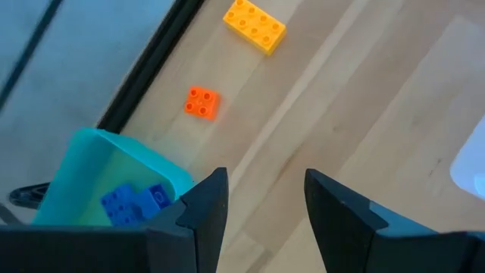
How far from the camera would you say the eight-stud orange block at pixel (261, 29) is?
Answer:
It's roughly 26.6 cm from the lens.
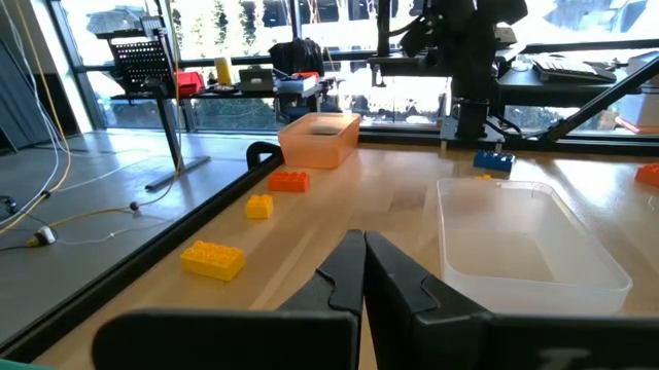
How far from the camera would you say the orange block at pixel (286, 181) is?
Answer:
It's roughly 56.4 cm from the lens.
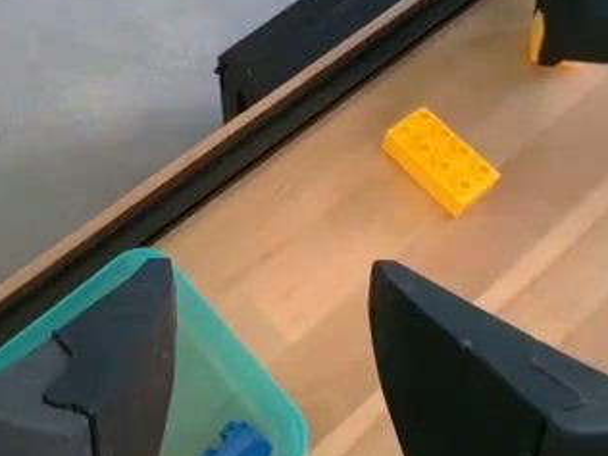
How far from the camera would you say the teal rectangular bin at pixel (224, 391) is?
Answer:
It's roughly 33.5 cm from the lens.
